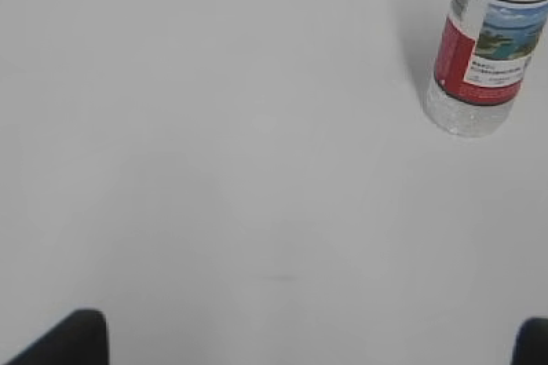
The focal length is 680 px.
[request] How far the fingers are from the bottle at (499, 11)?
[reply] The separation between the fingertips and the bottle at (499, 11) measures 0.342 meters.
